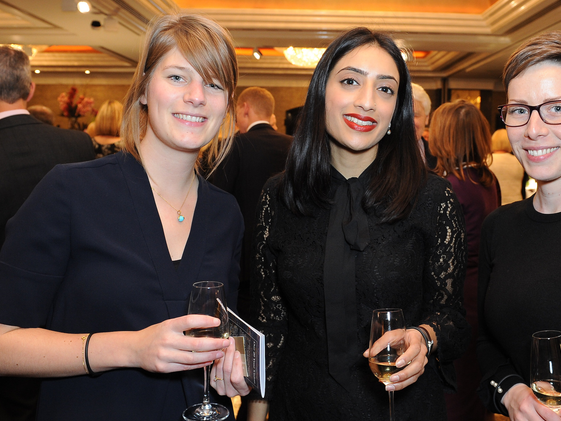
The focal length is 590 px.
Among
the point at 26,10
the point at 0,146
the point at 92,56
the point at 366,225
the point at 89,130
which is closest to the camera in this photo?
the point at 366,225

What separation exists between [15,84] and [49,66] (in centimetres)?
1039

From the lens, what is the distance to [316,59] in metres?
9.10

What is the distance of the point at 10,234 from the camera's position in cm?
137

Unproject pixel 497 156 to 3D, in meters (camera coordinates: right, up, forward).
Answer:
(1.73, 0.43, 4.55)

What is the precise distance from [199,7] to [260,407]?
700cm

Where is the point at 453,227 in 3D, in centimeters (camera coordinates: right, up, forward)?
(48, -5, 159)

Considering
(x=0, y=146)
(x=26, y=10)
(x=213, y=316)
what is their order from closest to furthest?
1. (x=213, y=316)
2. (x=0, y=146)
3. (x=26, y=10)

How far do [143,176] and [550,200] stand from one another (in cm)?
101

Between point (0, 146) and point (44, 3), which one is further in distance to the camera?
point (44, 3)

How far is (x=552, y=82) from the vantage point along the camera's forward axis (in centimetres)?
134

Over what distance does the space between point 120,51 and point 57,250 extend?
9234 millimetres

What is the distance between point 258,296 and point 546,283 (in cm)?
80

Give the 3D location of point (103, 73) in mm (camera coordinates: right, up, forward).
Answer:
(-3748, 2921, 13083)

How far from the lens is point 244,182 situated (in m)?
3.88

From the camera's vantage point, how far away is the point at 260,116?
436cm

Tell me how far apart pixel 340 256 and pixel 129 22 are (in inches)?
271

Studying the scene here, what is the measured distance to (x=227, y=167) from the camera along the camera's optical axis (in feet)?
12.6

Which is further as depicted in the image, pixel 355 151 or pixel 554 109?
pixel 355 151

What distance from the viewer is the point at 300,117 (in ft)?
5.95

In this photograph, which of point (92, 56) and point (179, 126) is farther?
point (92, 56)

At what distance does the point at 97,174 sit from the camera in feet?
4.73

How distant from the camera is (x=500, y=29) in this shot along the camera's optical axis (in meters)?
7.54
